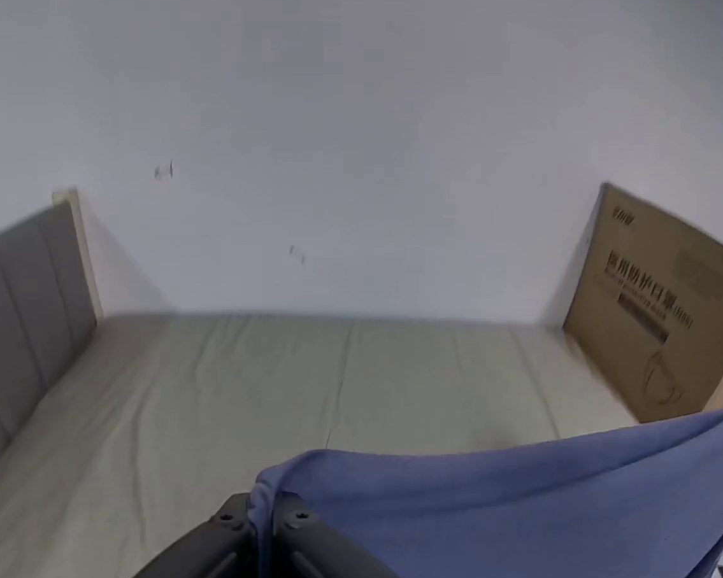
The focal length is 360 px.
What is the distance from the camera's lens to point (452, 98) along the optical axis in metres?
0.832

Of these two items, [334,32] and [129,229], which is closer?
[334,32]

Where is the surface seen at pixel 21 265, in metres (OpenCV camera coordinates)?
(-0.661, -0.080, 0.503)

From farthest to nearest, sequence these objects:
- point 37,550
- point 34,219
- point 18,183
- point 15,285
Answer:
point 18,183 → point 34,219 → point 15,285 → point 37,550

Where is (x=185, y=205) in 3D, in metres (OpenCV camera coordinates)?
(-0.425, -0.224, 0.821)

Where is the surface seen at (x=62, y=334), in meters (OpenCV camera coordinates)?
(-0.689, 0.085, 0.640)

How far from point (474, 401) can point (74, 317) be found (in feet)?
3.181

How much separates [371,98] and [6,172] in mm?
1000

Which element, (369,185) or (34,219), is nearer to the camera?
(34,219)

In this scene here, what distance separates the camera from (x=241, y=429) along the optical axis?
57.5 cm

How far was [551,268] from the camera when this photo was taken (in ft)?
3.565

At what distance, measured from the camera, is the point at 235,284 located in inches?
36.72

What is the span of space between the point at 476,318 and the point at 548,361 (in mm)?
261

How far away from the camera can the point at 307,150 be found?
831mm

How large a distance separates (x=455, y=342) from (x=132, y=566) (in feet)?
2.873

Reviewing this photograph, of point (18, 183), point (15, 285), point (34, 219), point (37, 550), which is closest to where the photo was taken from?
point (37, 550)

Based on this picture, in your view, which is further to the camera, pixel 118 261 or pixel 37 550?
pixel 118 261

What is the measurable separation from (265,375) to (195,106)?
64.7 centimetres

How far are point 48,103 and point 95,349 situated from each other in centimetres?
68.0

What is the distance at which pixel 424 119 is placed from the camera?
847mm

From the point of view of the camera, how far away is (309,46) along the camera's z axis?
72.6cm

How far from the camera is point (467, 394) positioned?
76.4 cm

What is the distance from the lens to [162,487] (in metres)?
0.428
